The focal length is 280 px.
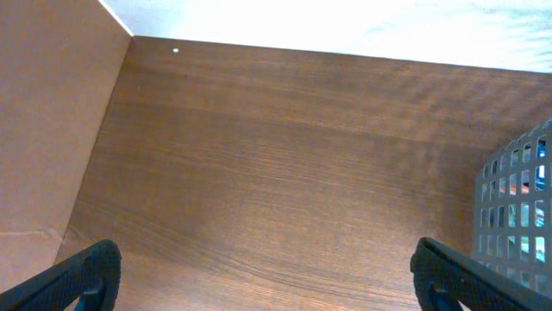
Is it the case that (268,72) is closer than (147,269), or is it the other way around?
(147,269)

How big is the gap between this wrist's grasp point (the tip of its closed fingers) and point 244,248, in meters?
0.39

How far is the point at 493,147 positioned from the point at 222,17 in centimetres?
50.8

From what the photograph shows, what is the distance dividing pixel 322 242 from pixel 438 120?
285mm

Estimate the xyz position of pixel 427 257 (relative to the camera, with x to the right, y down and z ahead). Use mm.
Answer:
(43, 29, 79)

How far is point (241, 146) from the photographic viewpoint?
508 mm

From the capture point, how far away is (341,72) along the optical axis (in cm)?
52.0

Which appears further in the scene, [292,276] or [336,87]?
[336,87]

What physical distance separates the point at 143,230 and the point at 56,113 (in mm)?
244

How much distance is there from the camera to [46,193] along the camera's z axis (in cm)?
46.8

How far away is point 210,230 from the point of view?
0.48 meters

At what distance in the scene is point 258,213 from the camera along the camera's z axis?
1.557 ft

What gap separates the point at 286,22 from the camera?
476 mm

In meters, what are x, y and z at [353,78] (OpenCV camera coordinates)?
(0.139, -0.143, 0.514)

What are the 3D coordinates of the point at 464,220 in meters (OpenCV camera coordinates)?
(0.290, 0.100, 0.431)

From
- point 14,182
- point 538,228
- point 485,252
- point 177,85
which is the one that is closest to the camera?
point 538,228

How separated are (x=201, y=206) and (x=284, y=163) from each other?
6.41 inches

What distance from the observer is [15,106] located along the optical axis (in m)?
0.40

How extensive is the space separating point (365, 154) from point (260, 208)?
7.87 inches

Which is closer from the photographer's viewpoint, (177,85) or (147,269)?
(147,269)

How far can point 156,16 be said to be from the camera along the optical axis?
0.53m

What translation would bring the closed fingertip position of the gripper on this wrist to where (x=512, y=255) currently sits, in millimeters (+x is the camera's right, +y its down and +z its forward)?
(265, 77, 215)

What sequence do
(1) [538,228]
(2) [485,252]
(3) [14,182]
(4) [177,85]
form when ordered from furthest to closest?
(4) [177,85]
(3) [14,182]
(2) [485,252]
(1) [538,228]

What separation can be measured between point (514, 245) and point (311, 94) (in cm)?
35.9

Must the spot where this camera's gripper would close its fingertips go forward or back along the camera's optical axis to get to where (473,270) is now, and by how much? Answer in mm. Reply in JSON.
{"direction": "back", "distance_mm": 26}

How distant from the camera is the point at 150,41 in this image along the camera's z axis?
0.59 metres

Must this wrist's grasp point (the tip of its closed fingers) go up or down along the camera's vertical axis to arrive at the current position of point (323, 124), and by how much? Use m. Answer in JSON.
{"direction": "up", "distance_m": 0.090}
